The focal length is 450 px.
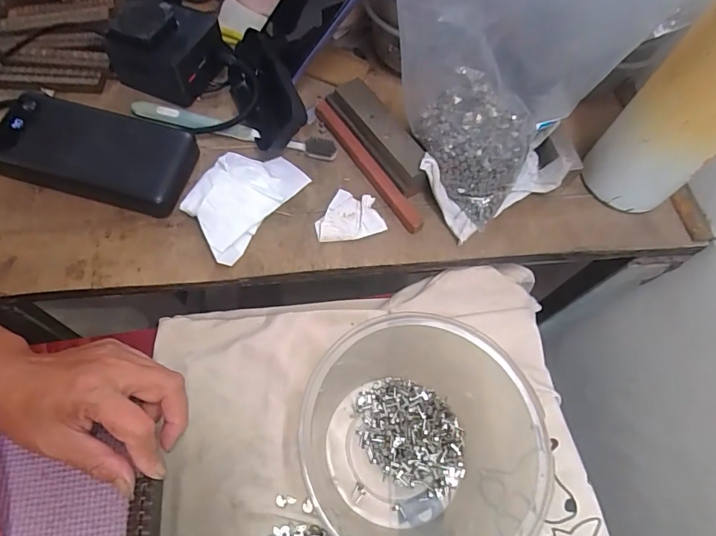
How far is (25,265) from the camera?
32.1 cm

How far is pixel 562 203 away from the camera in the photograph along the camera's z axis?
0.394 metres

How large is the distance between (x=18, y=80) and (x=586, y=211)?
509mm

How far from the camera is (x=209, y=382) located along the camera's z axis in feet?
1.052

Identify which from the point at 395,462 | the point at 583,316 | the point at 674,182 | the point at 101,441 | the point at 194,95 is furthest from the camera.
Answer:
the point at 583,316

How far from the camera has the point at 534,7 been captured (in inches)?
11.94

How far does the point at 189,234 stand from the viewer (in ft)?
1.136

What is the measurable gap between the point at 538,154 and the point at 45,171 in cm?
40.3

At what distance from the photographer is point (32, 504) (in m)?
0.279

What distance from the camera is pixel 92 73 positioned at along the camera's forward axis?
0.393 meters

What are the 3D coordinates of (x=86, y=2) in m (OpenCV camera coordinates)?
(-0.267, -0.262, 0.426)

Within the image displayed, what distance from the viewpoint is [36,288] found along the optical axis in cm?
31.3

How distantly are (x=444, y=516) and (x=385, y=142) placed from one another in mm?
276

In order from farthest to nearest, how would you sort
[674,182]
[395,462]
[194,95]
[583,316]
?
[583,316]
[194,95]
[674,182]
[395,462]

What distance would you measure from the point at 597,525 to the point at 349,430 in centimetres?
17.8

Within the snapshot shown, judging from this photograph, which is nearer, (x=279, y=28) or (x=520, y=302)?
(x=520, y=302)

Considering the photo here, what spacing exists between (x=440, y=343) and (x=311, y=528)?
0.153 metres

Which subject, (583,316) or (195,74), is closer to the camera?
(195,74)

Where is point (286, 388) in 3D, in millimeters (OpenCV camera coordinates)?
(-52, 86, 322)

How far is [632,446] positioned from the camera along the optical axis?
0.522 metres

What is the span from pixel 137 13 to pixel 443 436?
16.41 inches

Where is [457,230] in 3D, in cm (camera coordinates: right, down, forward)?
(7.8, -3.0, 36.4)

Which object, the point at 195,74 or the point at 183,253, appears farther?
the point at 195,74
